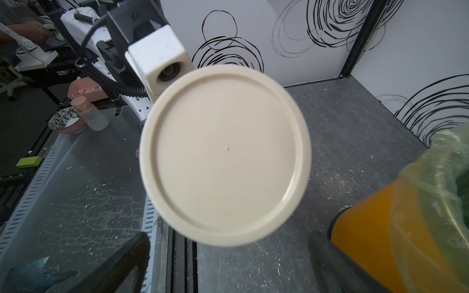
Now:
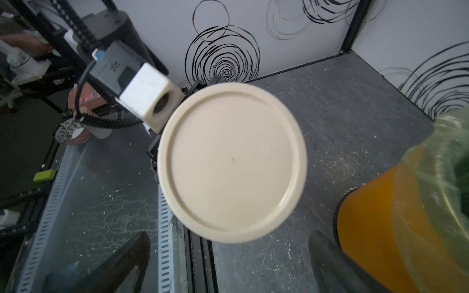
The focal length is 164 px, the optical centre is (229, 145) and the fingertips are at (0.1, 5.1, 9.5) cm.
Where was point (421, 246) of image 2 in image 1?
[422, 261]
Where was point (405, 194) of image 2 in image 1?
[403, 206]
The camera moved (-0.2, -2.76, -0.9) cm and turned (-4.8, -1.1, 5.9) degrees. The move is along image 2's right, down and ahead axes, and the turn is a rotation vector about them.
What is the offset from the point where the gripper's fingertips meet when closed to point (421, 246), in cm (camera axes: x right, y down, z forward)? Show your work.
Match in image 1: (422, 261)
Lens distortion: small
Without the rotation = (422, 261) rotated by (4.8, 1.1, -5.9) degrees = (430, 224)
Parallax in y = 224 - 246 = -22 px
Pixels from centre = 224 - 145 = 79 px
Depth = (focal length * move down - pixels from centre * move ahead) / parallax = (164 * (-2.76) - 79 * (-0.9)) / (-22) = (-452.64 - (-71.1)) / (-22) = -381.54 / (-22) = 17.3 cm
Right of the camera: about 20.4 cm
Down from the camera: about 9.9 cm
From the fingertips = (right, down, depth) - fingertips = (20.4, 9.9, 17.3) - (0.1, 5.1, 9.5) = (20.3, 4.8, 7.8) cm
Between the fingers? no
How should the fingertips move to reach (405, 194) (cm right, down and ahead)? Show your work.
Match in image 1: (403, 206)
Lens distortion: small
Without the rotation = (403, 206) rotated by (4.8, 1.1, -5.9) degrees = (410, 174)
Parallax in y = 174 - 194 = -20 px
Pixels from centre = 174 - 145 = 29 px
Depth = (focal length * move down - pixels from centre * move ahead) / parallax = (164 * (-2.76) - 29 * (-0.9)) / (-20) = (-452.64 - (-26.1)) / (-20) = -426.54 / (-20) = 21.3 cm
Right of the camera: about 22.9 cm
Down from the camera: about 6.0 cm
From the fingertips = (right, down, depth) - fingertips = (22.9, 6.0, 21.3) - (0.1, 5.1, 9.5) = (22.8, 0.9, 11.8) cm
Between the fingers? no
